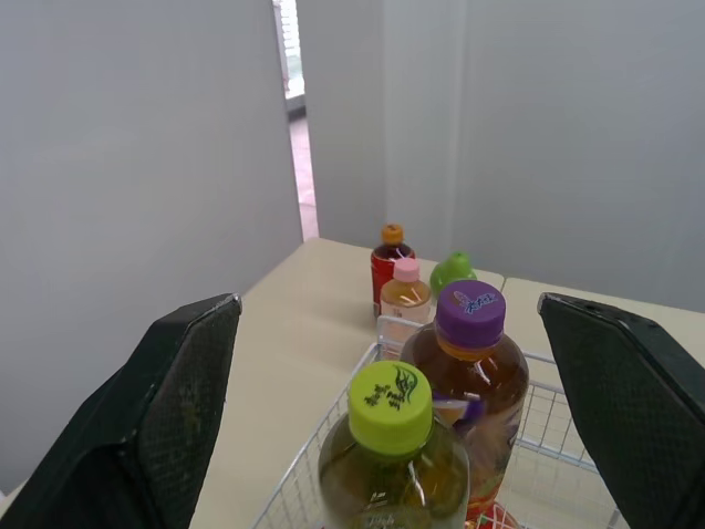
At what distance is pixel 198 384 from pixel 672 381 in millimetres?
74

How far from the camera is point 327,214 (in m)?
1.084

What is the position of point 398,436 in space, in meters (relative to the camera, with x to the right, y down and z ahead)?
(0.016, 0.059, 0.148)

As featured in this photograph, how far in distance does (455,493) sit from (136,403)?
136 mm

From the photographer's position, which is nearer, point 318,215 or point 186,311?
point 186,311

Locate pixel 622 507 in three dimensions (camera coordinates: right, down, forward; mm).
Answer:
(46, 42, 73)

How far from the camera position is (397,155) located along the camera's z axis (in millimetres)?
971

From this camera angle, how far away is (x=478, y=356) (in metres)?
0.199

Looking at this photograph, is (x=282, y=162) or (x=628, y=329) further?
(x=282, y=162)

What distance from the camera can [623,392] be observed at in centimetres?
7.2

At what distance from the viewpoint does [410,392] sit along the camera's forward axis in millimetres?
157

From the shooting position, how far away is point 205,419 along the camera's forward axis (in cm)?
7.9

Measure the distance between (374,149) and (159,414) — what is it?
0.915m

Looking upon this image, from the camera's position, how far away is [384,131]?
35.41 inches

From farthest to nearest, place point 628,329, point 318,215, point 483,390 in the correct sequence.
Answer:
point 318,215 → point 483,390 → point 628,329

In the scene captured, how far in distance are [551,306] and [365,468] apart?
0.096 metres

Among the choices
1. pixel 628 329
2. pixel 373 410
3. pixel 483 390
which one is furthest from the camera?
pixel 483 390

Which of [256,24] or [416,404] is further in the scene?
[256,24]

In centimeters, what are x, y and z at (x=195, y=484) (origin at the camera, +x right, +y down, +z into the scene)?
(-2.7, 3.7, 7.3)

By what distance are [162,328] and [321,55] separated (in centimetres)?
93.6

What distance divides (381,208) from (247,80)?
38.7 cm

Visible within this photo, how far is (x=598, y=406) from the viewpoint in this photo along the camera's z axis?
79 millimetres

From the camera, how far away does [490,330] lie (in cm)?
19.2
